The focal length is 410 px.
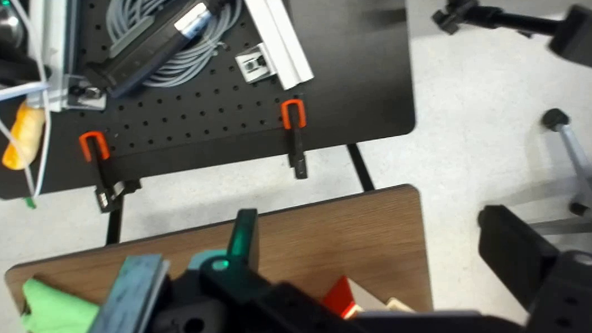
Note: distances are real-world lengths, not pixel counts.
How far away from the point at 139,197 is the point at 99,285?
2.363 ft

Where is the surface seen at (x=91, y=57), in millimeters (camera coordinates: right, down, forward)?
(-259, -137, 530)

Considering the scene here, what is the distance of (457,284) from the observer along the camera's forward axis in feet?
4.830

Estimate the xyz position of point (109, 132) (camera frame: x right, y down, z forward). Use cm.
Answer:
(-25.3, -4.6, 56.6)

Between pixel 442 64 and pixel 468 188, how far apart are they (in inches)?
16.84

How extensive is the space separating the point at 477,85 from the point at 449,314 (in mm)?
1372

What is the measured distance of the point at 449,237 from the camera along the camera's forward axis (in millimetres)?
1429

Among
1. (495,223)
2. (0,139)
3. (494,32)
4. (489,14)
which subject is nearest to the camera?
(495,223)

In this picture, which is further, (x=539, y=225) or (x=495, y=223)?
(x=539, y=225)

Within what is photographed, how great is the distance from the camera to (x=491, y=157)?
1.375 metres

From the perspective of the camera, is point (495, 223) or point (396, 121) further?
point (396, 121)

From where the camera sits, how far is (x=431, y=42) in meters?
1.276

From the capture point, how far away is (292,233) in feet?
2.024

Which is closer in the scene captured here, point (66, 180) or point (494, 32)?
point (66, 180)

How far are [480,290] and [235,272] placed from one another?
1.596 m

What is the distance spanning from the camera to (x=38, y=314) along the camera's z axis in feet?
1.952

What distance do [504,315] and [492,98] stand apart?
2.661 ft

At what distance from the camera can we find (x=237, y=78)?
0.553 metres

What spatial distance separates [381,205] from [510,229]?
0.479 m

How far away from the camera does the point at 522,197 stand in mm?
1410

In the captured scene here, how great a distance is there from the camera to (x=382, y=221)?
2.030ft

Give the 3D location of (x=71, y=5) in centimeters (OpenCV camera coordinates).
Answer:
(-26.6, -19.1, 50.0)

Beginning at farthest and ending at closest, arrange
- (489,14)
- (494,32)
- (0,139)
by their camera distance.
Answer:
(494,32) > (0,139) > (489,14)
